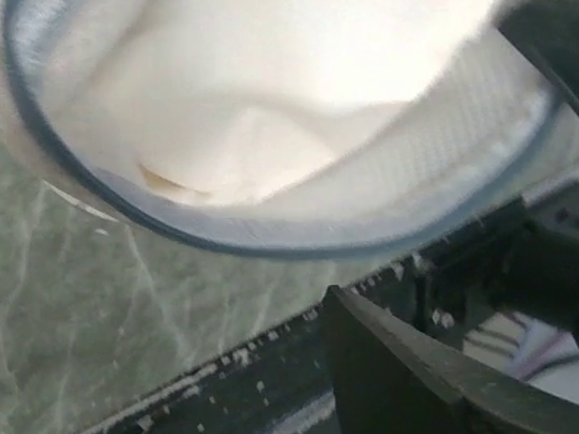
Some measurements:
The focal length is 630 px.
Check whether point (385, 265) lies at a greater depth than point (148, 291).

yes

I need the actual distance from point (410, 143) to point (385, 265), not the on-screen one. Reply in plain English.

Roughly 0.18 m.

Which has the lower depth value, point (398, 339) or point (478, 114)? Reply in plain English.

That would be point (398, 339).

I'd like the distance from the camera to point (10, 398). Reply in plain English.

Its depth is about 0.25 m.

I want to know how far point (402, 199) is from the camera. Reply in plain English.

I'd say 0.21 m.

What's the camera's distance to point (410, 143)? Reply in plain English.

About 0.22 m from the camera.

